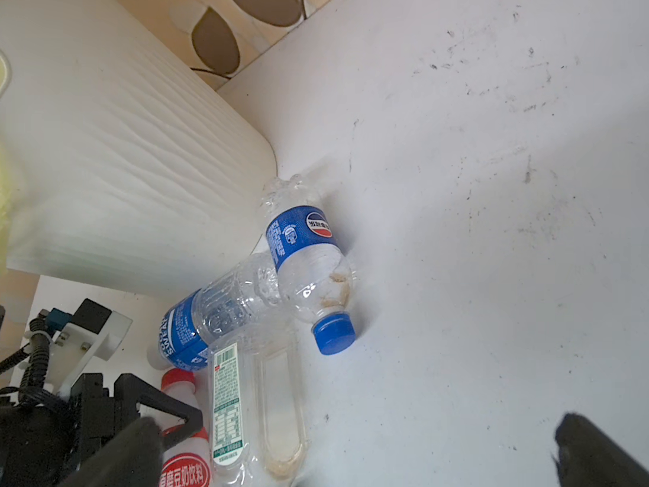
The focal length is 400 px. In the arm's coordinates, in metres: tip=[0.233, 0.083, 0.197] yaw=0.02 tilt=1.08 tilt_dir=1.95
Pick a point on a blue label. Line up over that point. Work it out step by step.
Blue label: at (301, 228)
Where the gripper would land: (534, 450)
Offset right in the picture ≈ -0.144 m
Offset up in the picture ≈ 0.151 m
Picture right, in the arm's axes = (cos(yaw), sin(yaw)) = (cos(0.02), sin(0.02)) = (1.000, 0.020)
Picture up, in the arm's axes = (-sin(yaw), cos(yaw)) = (-0.020, 1.000)
Move = offset right × picture right + offset up × picture up = -0.144 × (1.000, 0.020) + 0.151 × (-0.020, 1.000) = (-0.147, 0.148) m
New position = tip + move = (0.233, 0.083) + (-0.147, 0.148) = (0.086, 0.231) m
Length of the move = √((-0.147)² + 0.148²) = 0.209 m
Lined up to begin with (within 0.02 m)? 0.209 ≥ 0.02, so no
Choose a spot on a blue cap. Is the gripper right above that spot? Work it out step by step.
Blue cap: at (332, 332)
Where the gripper would land: (534, 450)
Offset right in the picture ≈ -0.122 m
Offset up in the picture ≈ 0.071 m
Picture right, in the arm's axes = (cos(yaw), sin(yaw)) = (cos(0.02), sin(0.02)) = (1.000, 0.020)
Picture up, in the arm's axes = (-sin(yaw), cos(yaw)) = (-0.020, 1.000)
Move = offset right × picture right + offset up × picture up = -0.122 × (1.000, 0.020) + 0.071 × (-0.020, 1.000) = (-0.123, 0.069) m
New position = tip + move = (0.233, 0.083) + (-0.123, 0.069) = (0.110, 0.152) m
Length of the move = √((-0.123)² + 0.069²) = 0.141 m
Lined up (within 0.02 m)? 0.141 ≥ 0.02, so no
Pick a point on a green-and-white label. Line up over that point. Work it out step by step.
Green-and-white label: at (226, 364)
Where the gripper would land: (534, 450)
Offset right in the picture ≈ -0.208 m
Offset up in the picture ≈ 0.053 m
Picture right, in the arm's axes = (cos(yaw), sin(yaw)) = (cos(0.02), sin(0.02)) = (1.000, 0.020)
Picture up, in the arm's axes = (-sin(yaw), cos(yaw)) = (-0.020, 1.000)
Move = offset right × picture right + offset up × picture up = -0.208 × (1.000, 0.020) + 0.053 × (-0.020, 1.000) = (-0.209, 0.049) m
New position = tip + move = (0.233, 0.083) + (-0.209, 0.049) = (0.024, 0.132) m
Length of the move = √((-0.209)² + 0.049²) = 0.215 m
Lined up to begin with (within 0.02 m)? 0.215 ≥ 0.02, so no
